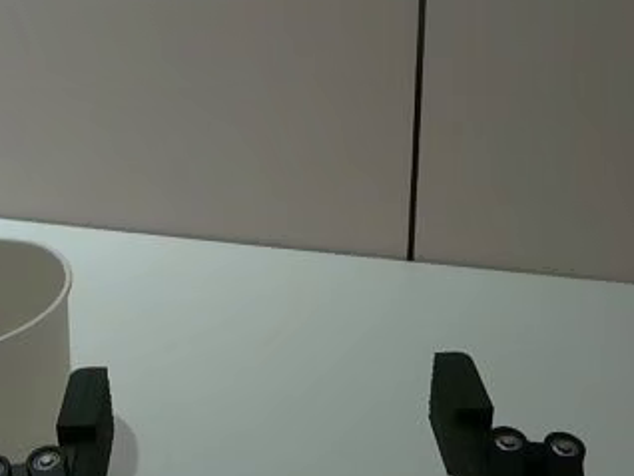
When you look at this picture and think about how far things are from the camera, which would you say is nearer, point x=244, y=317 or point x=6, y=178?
Point x=244, y=317
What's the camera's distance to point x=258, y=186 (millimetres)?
618 mm
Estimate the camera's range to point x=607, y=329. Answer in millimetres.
554 mm
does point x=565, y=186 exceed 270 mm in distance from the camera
Yes
